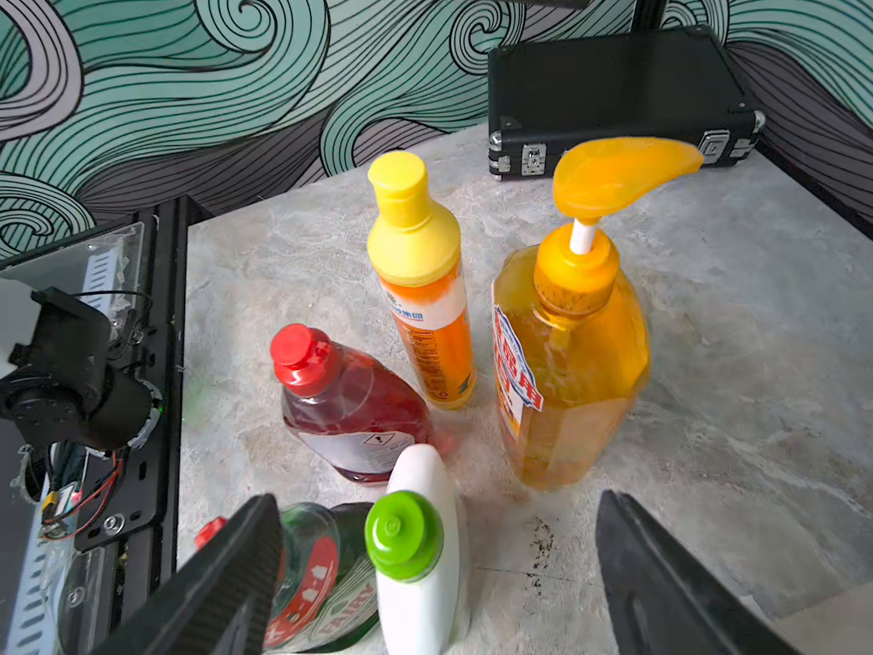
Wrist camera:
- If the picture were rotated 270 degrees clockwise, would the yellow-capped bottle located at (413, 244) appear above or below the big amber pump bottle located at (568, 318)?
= below
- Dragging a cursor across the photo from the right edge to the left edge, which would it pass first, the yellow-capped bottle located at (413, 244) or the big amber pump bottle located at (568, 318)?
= the big amber pump bottle
